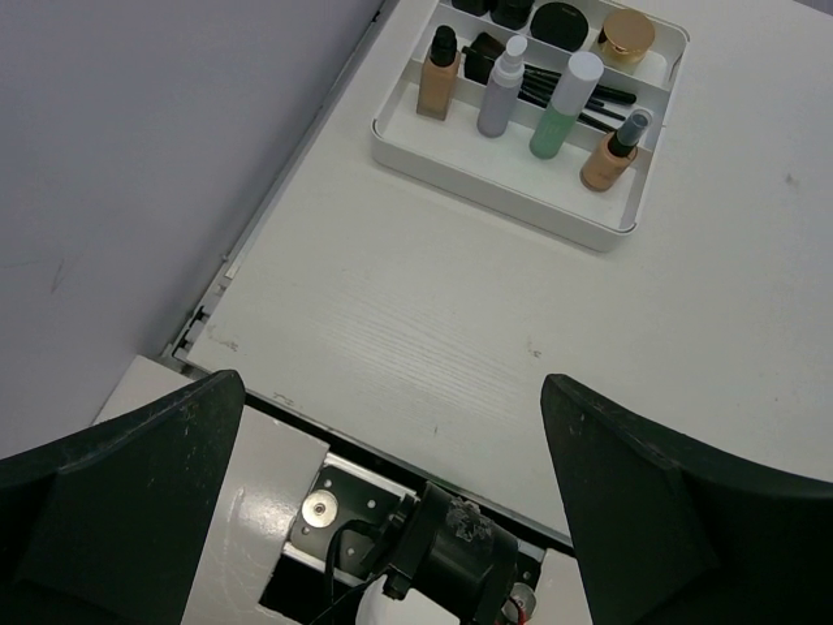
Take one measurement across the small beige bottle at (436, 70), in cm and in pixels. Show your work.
Actual span ≈ 3.0 cm
Endpoints: (423, 68), (455, 75)
Span in the image = √((455 − 423)² + (75 − 68)²) = 33 px
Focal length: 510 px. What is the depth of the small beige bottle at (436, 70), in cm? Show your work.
Distance = focal length × actual span ÷ span in the image = 510 × 3.0 ÷ 33 = 46.4 cm
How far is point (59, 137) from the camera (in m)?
0.270
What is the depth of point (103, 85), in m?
0.281
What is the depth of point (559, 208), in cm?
47.3
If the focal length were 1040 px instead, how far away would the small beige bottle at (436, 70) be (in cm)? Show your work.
Distance = focal length × actual span ÷ span in the image = 1040 × 3.0 ÷ 33 = 94.5 cm
